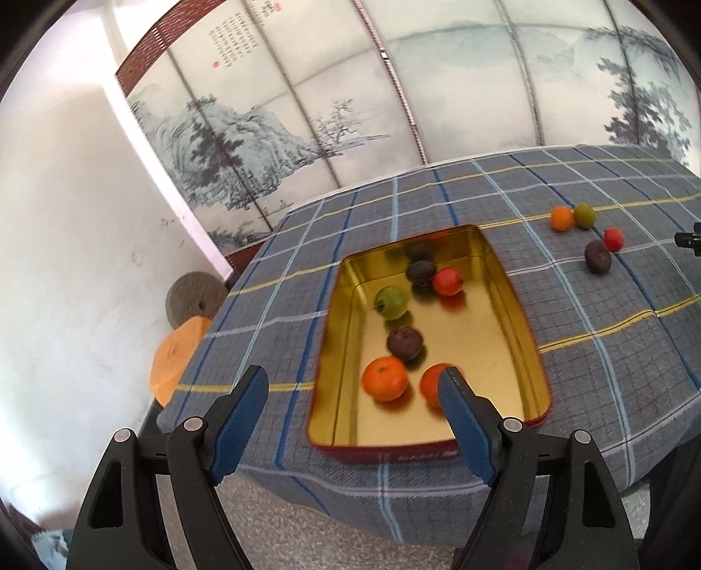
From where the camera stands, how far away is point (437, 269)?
298 mm

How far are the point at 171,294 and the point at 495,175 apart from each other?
5.293ft

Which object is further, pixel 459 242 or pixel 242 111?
pixel 242 111

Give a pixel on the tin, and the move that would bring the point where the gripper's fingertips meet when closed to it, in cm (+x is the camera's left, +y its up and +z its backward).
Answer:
(517, 316), offset (-14.0, 1.9, -6.5)

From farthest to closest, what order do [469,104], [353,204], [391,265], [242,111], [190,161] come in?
[190,161] → [242,111] → [469,104] → [353,204] → [391,265]

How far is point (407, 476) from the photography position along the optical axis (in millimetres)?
171

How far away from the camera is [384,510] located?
16.9cm

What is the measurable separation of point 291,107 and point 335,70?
301mm

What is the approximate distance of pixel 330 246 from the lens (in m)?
0.481

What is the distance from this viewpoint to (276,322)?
0.378m

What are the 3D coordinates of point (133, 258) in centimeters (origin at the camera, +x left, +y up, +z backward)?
(125.1, 22.5, -116.4)

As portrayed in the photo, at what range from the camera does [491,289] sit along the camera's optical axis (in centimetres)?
26.7

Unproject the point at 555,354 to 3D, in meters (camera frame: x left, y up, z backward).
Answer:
(-0.178, -0.050, -0.182)

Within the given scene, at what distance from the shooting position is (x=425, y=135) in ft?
2.742

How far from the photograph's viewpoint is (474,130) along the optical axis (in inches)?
30.45

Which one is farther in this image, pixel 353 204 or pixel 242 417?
pixel 353 204

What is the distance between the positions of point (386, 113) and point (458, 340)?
93.9cm

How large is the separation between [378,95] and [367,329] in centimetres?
92.1
